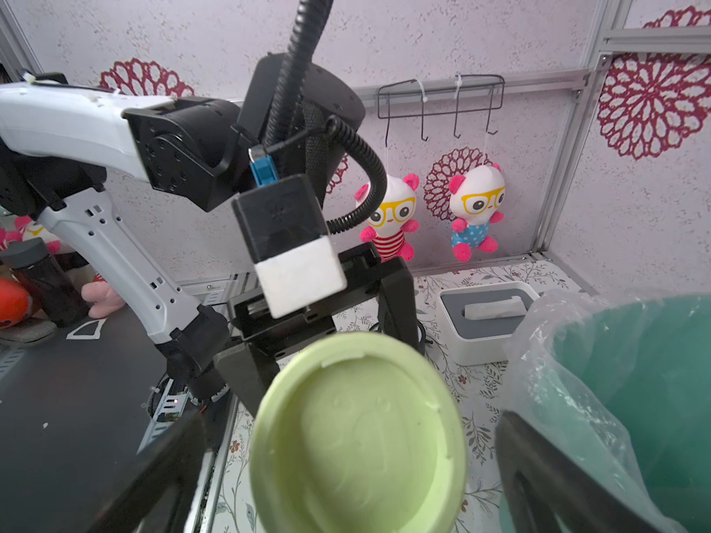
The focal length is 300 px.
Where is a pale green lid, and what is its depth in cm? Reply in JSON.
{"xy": [359, 448], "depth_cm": 10.6}
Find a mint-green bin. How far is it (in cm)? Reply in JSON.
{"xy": [676, 361], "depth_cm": 26.6}
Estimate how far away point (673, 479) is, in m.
0.287
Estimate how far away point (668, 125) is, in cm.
49.2
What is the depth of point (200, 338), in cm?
41.2
